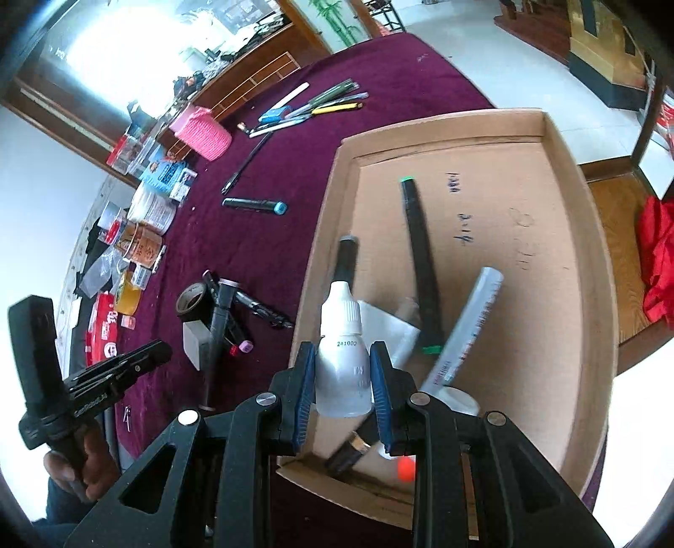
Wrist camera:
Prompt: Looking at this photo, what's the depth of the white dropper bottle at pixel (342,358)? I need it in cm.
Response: 11.5 cm

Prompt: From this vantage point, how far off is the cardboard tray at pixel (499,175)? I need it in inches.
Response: 6.8 in

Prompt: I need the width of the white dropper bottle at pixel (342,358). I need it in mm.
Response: 23 mm

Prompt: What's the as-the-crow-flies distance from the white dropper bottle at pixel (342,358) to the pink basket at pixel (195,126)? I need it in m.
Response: 0.545 m

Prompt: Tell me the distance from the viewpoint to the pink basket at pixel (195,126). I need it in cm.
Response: 39.9 cm

